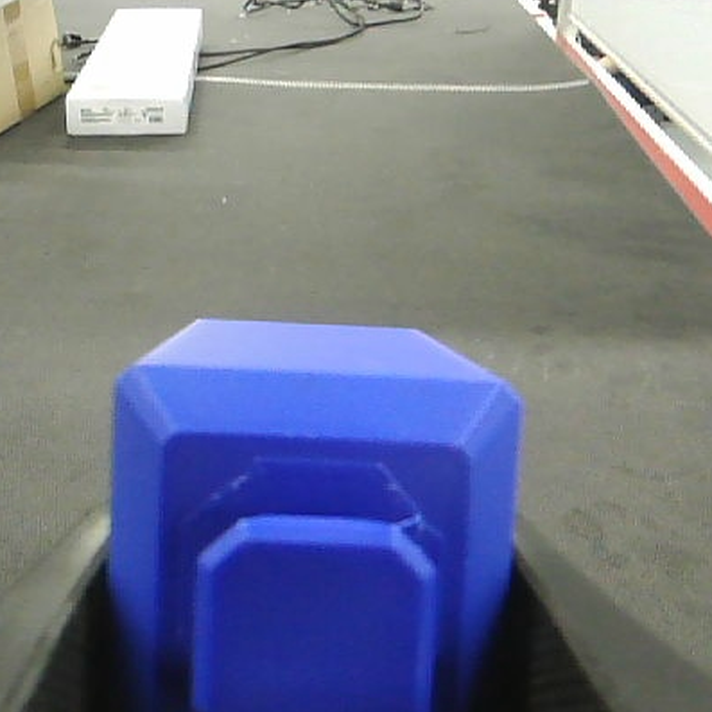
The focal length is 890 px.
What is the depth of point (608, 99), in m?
1.207
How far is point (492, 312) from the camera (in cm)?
68.2
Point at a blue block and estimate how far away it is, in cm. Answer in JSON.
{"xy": [316, 476], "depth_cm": 9.7}
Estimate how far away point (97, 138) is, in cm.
105.2
